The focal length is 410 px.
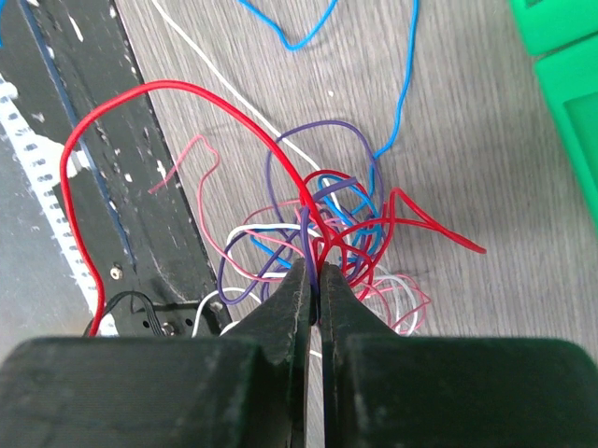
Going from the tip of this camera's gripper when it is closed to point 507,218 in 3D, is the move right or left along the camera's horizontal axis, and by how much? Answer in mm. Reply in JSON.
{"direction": "right", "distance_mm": 92}

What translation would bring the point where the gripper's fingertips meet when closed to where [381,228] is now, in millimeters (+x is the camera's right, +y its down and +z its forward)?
(34, -15, 47)

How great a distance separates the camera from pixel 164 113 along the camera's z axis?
0.24m

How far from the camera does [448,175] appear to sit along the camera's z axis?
18.7cm

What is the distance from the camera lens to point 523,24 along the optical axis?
0.414 ft

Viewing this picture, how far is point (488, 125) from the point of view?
0.17 meters

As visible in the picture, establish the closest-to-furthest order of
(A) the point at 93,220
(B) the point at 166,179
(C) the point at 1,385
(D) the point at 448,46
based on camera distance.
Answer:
1. (C) the point at 1,385
2. (D) the point at 448,46
3. (B) the point at 166,179
4. (A) the point at 93,220

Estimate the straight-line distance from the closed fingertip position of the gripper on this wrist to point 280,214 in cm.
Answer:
8.5

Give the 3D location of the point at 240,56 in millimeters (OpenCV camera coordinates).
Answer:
(-29, -85, 207)

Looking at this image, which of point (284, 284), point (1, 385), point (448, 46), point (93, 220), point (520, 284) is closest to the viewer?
point (1, 385)

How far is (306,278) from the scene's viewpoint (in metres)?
0.12

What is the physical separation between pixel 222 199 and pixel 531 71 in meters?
0.17

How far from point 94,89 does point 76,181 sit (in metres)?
0.07

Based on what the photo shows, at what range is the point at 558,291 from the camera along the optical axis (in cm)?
18.5

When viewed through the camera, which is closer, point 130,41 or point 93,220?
point 130,41

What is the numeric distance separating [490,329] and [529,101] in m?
0.12

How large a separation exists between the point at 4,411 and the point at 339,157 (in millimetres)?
185

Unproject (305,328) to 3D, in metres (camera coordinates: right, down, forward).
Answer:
(0.001, 0.022, 0.087)

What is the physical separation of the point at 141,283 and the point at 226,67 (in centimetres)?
16.4

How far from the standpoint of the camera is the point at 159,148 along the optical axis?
248 millimetres

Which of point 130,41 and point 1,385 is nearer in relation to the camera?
point 1,385

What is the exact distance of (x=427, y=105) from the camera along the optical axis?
0.18m

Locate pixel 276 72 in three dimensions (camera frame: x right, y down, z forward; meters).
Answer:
(-0.011, -0.076, 0.203)

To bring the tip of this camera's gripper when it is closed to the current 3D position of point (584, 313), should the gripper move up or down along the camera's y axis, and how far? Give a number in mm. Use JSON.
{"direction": "down", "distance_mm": 26}

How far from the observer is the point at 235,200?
0.24m

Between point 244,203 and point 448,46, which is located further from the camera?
point 244,203

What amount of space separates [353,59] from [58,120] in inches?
7.78
